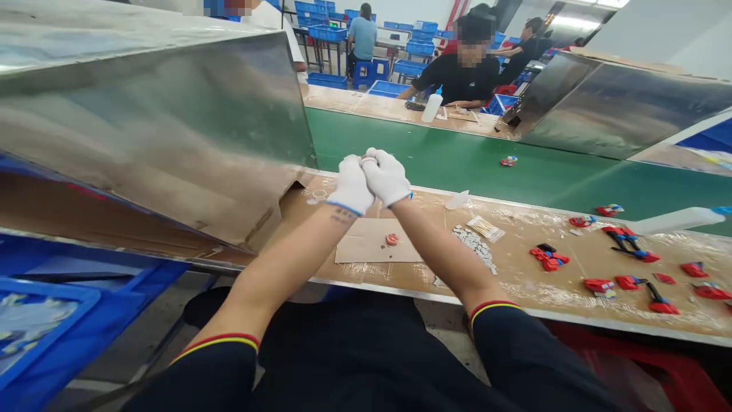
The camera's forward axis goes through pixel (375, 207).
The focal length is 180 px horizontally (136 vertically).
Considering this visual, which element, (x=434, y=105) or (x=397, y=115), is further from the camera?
(x=397, y=115)

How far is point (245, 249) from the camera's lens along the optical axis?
352 millimetres

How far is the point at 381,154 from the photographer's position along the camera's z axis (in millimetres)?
315

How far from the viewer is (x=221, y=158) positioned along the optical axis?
257mm

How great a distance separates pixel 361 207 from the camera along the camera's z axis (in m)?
0.278

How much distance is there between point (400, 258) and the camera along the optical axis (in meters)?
0.439

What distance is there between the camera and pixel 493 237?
19.88 inches

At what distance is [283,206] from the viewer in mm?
505

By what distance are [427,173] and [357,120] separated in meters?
0.597

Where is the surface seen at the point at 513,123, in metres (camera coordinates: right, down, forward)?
(0.858, -0.693, 1.117)

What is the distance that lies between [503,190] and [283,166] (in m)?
1.439

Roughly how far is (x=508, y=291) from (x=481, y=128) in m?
1.124

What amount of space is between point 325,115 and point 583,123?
1.388m

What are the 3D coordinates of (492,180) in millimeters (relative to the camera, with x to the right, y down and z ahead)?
(780, -232, 1197)

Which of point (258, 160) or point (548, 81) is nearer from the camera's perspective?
point (258, 160)

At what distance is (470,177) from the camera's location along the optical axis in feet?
3.873

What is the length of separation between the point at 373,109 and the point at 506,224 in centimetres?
100.5

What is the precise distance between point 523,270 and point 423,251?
37.6 cm

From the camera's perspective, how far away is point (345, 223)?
261 mm

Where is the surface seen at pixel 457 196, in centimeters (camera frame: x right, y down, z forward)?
(23.5, -4.1, 52.0)
